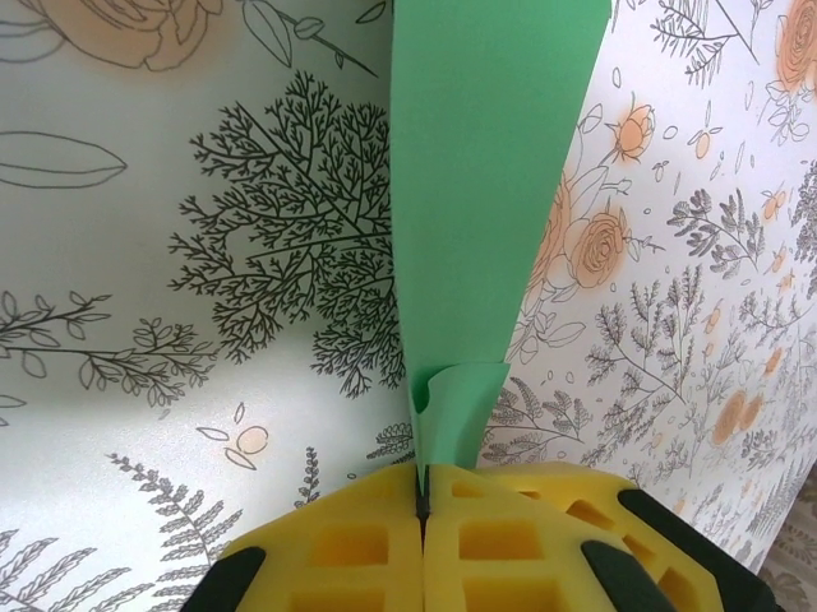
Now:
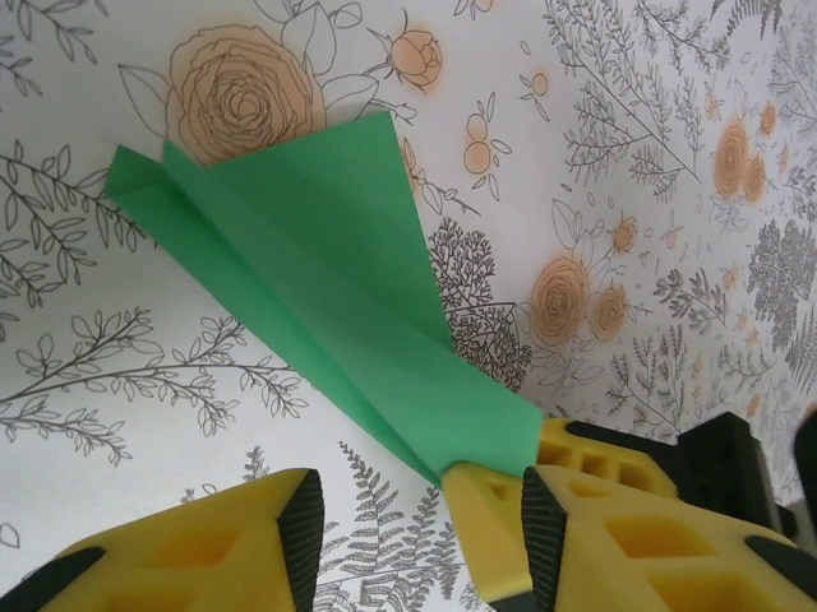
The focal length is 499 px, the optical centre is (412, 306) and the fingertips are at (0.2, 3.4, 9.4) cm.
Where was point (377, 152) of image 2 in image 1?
out of view
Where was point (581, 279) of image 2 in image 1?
[559, 198]
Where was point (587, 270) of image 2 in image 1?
[571, 184]
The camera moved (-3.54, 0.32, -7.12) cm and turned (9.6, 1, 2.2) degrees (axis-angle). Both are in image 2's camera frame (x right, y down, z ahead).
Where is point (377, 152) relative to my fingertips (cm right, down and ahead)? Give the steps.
In image 1: out of view, so can't triangulate
Depth by eye ≈ 14.8 cm
Right of the camera = (x - centre x) × depth / focal length = (377 - 412) × 14.8 / 499 = -1.0 cm
Down from the camera = (y - centre y) × depth / focal length = (152 - 306) × 14.8 / 499 = -4.6 cm
Offset = (right, down, depth) - fingertips = (-1.0, -4.6, 14.8) - (0.2, 3.4, 9.4) = (-1.2, -8.0, 5.4) cm
Would closing now pinch that exact spot? no
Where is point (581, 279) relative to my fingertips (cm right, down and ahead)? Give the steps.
In image 1: (559, 198)
Lens distortion: small
With the camera's turn undone = (559, 198) rotated by (-9.6, -1, -2.2) degrees = (544, 278)
Parallax in x = 544 - 581 = -37 px
Pixels from centre = 544 - 412 = 132 px
Depth = (focal length × move right - pixels from centre × move ahead) / parallax = (499 × (-3.54) - 132 × (-7.12)) / (-37) = (-1766.46 - (-939.84)) / (-37) = -826.62 / (-37) = 22.3 cm
Right of the camera = (x - centre x) × depth / focal length = (581 - 412) × 22.3 / 499 = 7.6 cm
Down from the camera = (y - centre y) × depth / focal length = (279 - 306) × 22.3 / 499 = -1.2 cm
Offset = (right, down, depth) - fingertips = (7.6, -1.2, 22.3) - (0.2, 3.4, 9.4) = (7.4, -4.6, 12.9) cm
Would closing now pinch that exact spot? no
